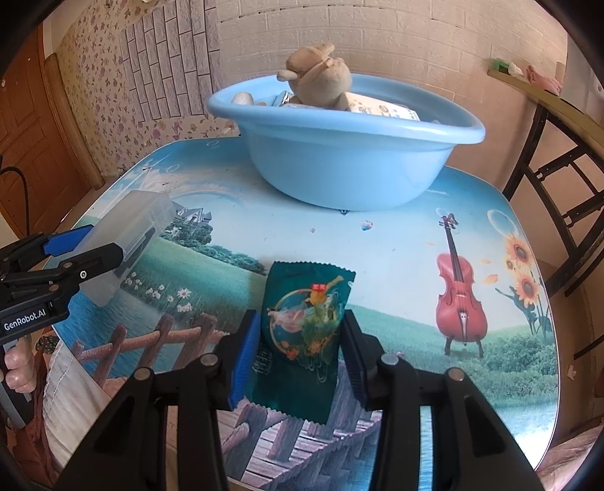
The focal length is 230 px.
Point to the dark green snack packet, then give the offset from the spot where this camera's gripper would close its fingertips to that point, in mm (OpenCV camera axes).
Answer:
(305, 340), offset (2, 6, -18)

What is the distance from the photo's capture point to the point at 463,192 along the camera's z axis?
0.715ft

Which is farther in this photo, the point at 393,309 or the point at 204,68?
the point at 204,68

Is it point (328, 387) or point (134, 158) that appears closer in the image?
point (328, 387)

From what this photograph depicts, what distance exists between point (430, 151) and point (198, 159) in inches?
11.19

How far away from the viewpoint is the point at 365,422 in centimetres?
9.2

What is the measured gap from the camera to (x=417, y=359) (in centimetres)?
11.1

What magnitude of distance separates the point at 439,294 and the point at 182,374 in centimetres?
15.6

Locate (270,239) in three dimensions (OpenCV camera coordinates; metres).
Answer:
(-0.022, -0.012, 0.174)

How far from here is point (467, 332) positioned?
0.385 ft

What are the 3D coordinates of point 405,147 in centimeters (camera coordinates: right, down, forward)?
(6.2, -6.4, 11.6)

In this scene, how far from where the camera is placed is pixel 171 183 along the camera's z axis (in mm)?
245

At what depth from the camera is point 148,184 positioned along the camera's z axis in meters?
0.253

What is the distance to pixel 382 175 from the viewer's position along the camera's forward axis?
141 millimetres

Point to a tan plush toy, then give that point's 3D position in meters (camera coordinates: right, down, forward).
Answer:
(319, 81), at (0.013, -0.108, 0.115)

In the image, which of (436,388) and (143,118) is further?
(143,118)

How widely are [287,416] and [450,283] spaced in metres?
0.139

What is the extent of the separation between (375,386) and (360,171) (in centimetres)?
12.3

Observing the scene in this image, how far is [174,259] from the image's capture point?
0.165 meters
